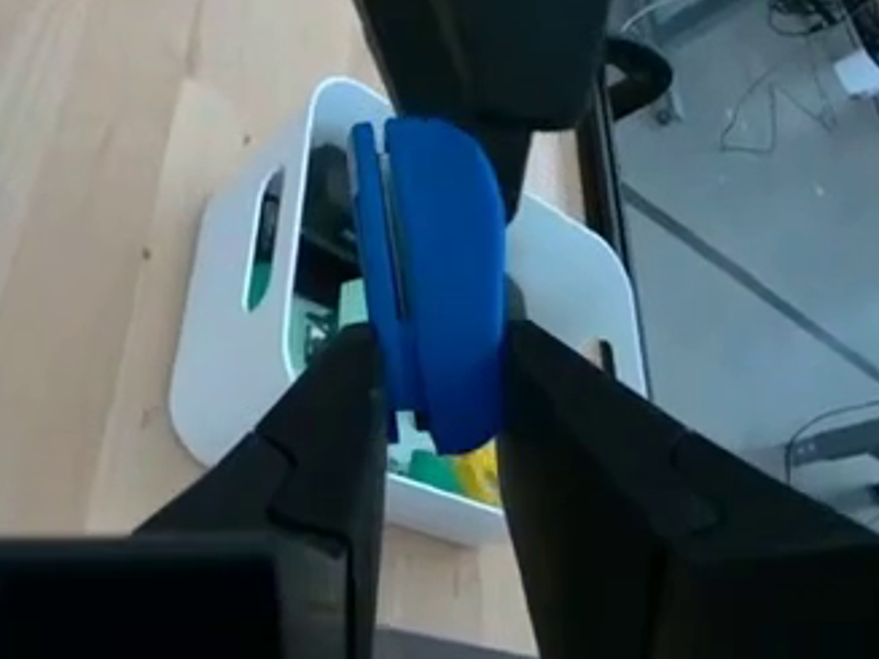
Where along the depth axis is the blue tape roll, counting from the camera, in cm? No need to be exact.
Around 10 cm.

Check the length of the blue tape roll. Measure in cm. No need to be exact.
Somewhere around 4 cm.

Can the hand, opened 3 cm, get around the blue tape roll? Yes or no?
Yes.

